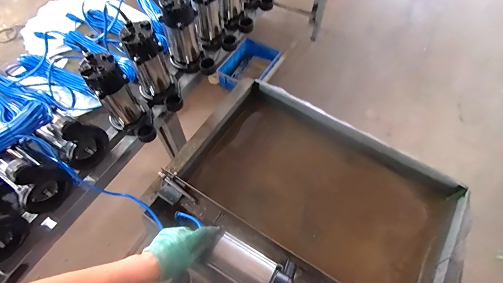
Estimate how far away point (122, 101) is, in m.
0.686
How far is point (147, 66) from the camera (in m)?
0.738
